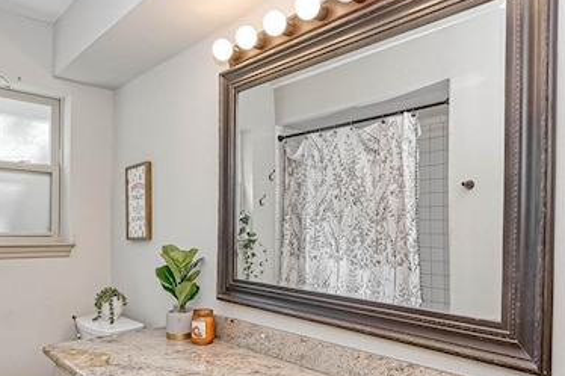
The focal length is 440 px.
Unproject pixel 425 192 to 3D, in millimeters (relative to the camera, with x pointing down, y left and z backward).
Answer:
(18, -380, -1195)

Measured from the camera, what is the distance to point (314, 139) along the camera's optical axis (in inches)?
59.1

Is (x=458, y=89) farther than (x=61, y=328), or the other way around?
(x=61, y=328)

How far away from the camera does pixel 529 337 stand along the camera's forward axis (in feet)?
3.06

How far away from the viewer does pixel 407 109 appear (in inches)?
49.6

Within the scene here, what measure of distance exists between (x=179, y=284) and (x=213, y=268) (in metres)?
0.17

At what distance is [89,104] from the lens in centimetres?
263

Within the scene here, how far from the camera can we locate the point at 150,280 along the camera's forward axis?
2248 mm

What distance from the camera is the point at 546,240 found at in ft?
3.07

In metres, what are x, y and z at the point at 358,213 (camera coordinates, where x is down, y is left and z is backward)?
(0.08, -0.23, -1.34)

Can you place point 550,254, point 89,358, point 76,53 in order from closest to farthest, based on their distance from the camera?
point 550,254 < point 89,358 < point 76,53

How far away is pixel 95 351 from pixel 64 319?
1028mm

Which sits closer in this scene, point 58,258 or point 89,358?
point 89,358

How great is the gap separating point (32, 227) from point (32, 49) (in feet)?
3.22

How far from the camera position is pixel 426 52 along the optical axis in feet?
3.99

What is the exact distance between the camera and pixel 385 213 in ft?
4.19

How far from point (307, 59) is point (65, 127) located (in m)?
1.71

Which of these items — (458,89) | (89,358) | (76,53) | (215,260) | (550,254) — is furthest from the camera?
(76,53)

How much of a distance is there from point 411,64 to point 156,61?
146 centimetres

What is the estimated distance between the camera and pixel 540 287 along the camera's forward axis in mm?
933

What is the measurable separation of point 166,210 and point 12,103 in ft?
3.67

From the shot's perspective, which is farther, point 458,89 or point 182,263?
point 182,263

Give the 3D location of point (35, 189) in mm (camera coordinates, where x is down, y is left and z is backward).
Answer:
(15, 1431, -2465)
